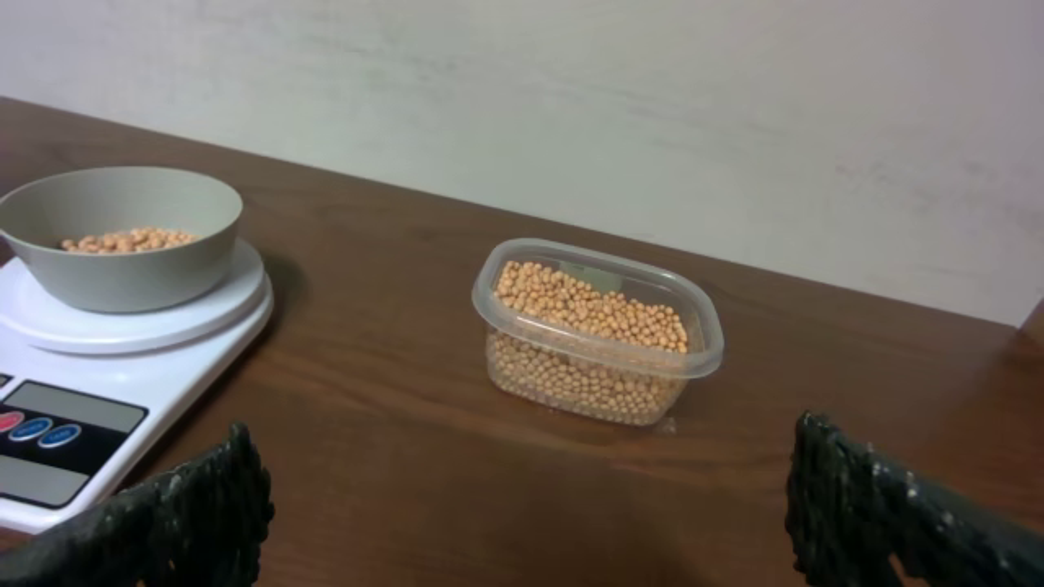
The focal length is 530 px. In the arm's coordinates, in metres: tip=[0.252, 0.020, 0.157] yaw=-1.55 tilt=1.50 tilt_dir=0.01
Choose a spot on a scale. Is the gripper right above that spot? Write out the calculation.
Scale: at (106, 374)
Going straight down, the gripper lands: below the picture
Error right in the picture ≈ -0.202 m
Error up in the picture ≈ 0.158 m
Picture right, in the arm's axes = (cos(yaw), sin(yaw)) = (cos(-1.55), sin(-1.55)) = (0.021, -1.000)
Picture up, in the arm's axes = (-sin(yaw), cos(yaw)) = (1.000, 0.021)
Move = error right * picture right + error up * picture up = -0.202 * (0.021, -1.000) + 0.158 * (1.000, 0.021) = (0.154, 0.205) m
New position = tip + move = (0.252, 0.020) + (0.154, 0.205) = (0.406, 0.225) m
Distance to move = sqrt(0.154^2 + 0.205^2) = 0.256 m
Lined up (within 0.02 m)? 0.256 >= 0.02, so no
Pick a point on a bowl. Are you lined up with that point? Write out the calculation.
Bowl: at (103, 201)
Going straight down, the gripper lands: below the picture
Error right in the picture ≈ -0.262 m
Error up in the picture ≈ 0.260 m
Picture right, in the arm's axes = (cos(yaw), sin(yaw)) = (cos(-1.55), sin(-1.55)) = (0.021, -1.000)
Picture up, in the arm's axes = (-sin(yaw), cos(yaw)) = (1.000, 0.021)
Move = error right * picture right + error up * picture up = -0.262 * (0.021, -1.000) + 0.260 * (1.000, 0.021) = (0.254, 0.267) m
New position = tip + move = (0.252, 0.020) + (0.254, 0.267) = (0.506, 0.287) m
Distance to move = sqrt(0.254^2 + 0.267^2) = 0.369 m
Lined up (within 0.02 m)? 0.369 >= 0.02, so no
